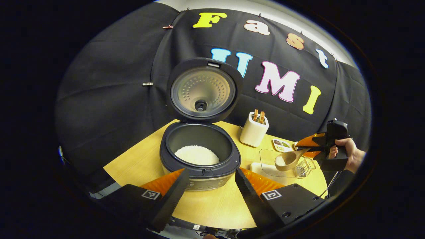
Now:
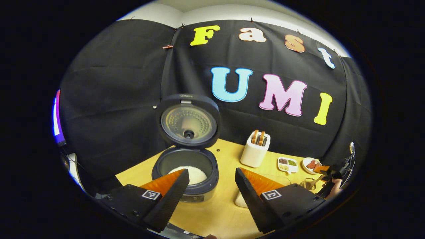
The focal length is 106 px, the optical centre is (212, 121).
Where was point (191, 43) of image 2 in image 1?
[194, 25]
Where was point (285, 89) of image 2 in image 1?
[281, 77]
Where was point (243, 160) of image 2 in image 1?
[244, 138]
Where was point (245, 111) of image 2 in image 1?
[241, 92]
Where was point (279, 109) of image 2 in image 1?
[273, 94]
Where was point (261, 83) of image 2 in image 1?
[259, 68]
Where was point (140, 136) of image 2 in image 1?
[126, 117]
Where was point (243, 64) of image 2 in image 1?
[245, 50]
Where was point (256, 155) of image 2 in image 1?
[258, 133]
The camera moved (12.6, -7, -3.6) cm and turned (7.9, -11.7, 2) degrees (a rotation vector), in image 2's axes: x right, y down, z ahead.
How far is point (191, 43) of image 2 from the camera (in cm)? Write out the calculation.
Same point in image 1: (194, 25)
Lens distortion: too large to triangulate
Depth ≈ 77.2 cm
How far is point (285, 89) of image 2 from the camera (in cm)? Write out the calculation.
Same point in image 1: (281, 77)
Lens distortion: too large to triangulate
Depth ≈ 62.7 cm
